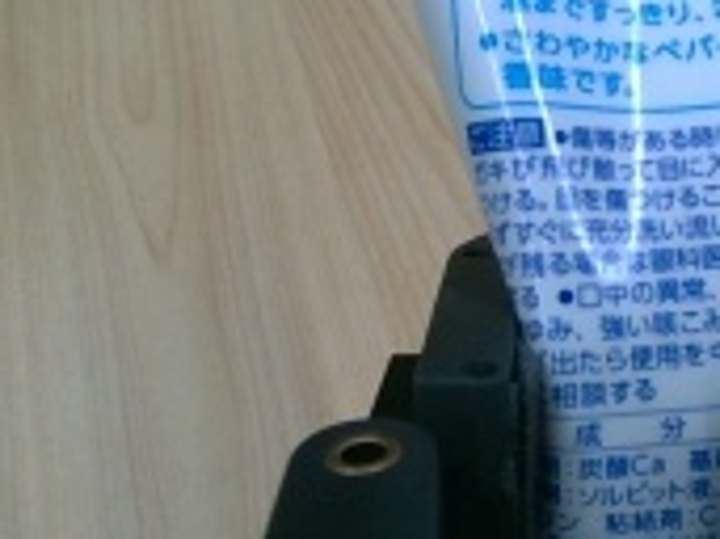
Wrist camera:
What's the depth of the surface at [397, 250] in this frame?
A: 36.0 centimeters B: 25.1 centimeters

B

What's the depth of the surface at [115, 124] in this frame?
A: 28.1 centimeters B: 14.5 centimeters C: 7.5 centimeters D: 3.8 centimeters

A

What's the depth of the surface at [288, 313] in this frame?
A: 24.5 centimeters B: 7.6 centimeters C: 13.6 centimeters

A

